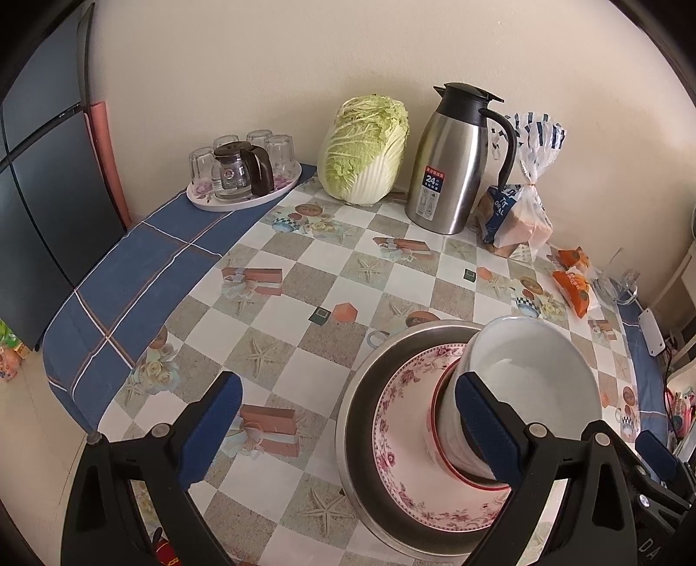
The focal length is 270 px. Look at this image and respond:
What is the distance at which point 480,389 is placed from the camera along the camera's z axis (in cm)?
9.2

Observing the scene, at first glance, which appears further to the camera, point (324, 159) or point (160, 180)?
point (160, 180)

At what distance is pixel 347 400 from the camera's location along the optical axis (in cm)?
20.5

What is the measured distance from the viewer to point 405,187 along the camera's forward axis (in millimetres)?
558

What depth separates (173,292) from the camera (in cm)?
33.5

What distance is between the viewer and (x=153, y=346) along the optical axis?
0.914 feet

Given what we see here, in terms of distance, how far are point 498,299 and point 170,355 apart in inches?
18.57

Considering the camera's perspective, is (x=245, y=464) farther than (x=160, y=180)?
No

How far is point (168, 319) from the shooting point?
30.6 centimetres

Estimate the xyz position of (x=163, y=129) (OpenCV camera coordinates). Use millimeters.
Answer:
(-655, -609, 637)

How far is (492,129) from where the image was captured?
341mm

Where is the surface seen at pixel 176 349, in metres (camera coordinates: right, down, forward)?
(-0.213, 0.063, 0.280)

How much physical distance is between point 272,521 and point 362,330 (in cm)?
23.9

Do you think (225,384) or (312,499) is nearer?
(225,384)

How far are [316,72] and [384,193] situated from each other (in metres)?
0.336

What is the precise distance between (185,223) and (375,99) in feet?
1.376

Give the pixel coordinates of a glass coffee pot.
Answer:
[239,174]

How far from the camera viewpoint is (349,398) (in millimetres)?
206
